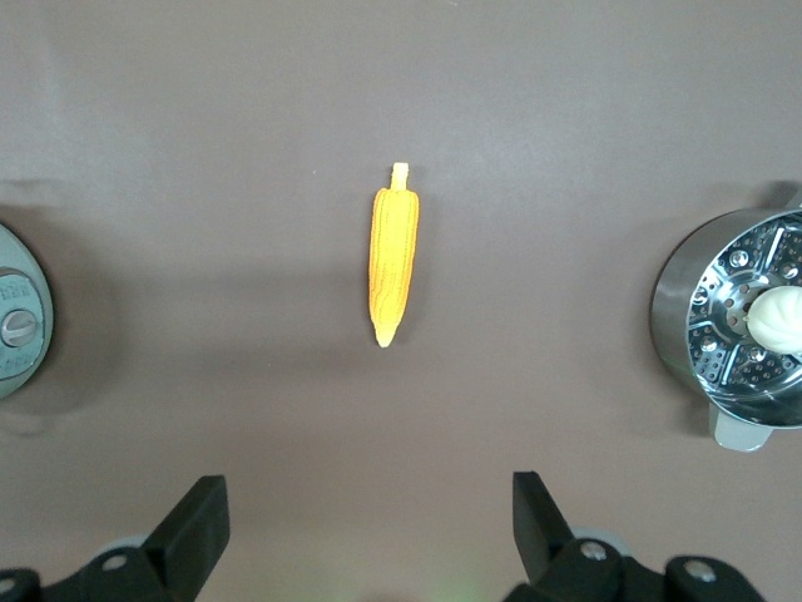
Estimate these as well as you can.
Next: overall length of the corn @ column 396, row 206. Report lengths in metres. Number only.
0.209

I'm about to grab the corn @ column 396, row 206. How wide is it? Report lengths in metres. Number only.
0.047

